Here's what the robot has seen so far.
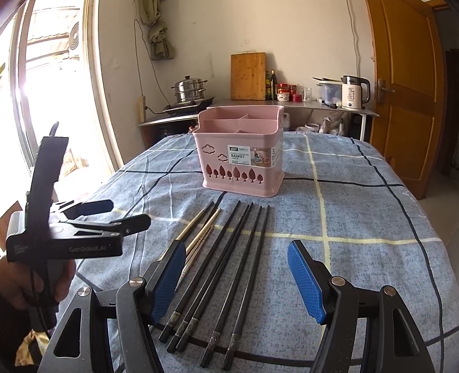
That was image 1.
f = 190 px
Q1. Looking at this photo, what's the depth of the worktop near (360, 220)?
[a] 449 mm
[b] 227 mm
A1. [b]

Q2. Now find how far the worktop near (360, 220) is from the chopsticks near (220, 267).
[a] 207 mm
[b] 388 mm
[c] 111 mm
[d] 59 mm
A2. [a]

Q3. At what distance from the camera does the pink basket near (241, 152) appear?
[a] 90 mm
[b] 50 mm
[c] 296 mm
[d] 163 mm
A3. [c]

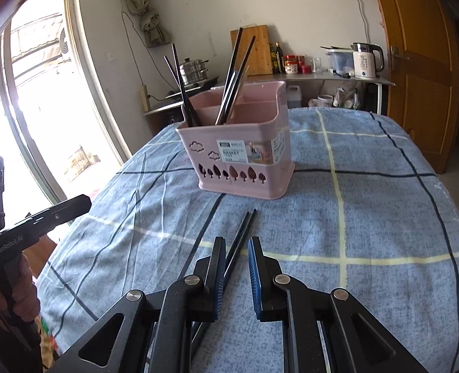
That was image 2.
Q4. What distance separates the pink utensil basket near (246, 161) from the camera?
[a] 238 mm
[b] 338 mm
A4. [a]

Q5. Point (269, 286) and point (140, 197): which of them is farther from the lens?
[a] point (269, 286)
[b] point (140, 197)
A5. [b]

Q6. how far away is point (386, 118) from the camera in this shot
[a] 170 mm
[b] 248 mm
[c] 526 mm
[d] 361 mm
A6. [d]

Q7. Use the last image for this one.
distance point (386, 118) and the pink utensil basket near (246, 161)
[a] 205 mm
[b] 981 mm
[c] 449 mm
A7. [c]

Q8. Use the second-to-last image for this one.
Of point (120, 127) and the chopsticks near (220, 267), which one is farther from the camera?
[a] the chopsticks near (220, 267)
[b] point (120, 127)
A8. [b]

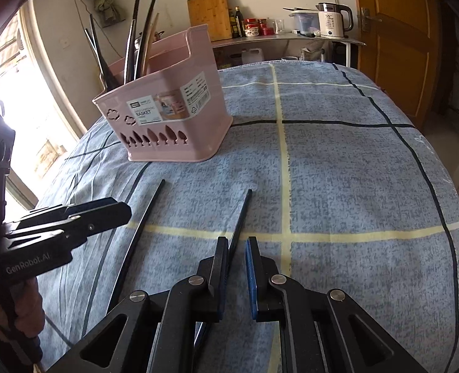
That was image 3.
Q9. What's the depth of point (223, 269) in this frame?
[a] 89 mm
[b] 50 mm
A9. [a]

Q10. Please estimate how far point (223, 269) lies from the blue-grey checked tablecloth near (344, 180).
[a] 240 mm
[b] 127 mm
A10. [b]

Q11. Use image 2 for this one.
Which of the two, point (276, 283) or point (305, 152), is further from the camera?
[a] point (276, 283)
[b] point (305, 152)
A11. [b]

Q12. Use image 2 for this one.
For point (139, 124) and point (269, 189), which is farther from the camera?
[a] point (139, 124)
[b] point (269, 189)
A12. [a]

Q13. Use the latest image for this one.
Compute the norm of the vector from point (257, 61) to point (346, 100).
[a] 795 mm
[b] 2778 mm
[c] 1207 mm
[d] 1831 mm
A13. [c]

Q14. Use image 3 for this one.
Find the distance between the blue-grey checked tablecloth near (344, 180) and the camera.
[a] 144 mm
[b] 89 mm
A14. [a]

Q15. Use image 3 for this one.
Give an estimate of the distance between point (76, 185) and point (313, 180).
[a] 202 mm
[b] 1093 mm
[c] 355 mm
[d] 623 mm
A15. [c]

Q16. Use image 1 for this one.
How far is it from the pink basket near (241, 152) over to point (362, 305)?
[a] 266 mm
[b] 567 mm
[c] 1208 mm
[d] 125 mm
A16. [a]

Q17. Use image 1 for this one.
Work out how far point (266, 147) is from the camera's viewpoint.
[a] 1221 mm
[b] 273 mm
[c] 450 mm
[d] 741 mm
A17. [b]

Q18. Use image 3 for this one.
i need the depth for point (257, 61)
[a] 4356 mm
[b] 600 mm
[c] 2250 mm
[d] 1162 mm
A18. [d]

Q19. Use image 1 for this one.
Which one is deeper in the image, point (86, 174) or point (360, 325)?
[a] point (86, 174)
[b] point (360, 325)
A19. [a]

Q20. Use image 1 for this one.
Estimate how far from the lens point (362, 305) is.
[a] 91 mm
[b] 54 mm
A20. [b]

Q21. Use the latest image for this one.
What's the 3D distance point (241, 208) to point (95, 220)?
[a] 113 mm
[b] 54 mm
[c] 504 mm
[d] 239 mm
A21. [a]

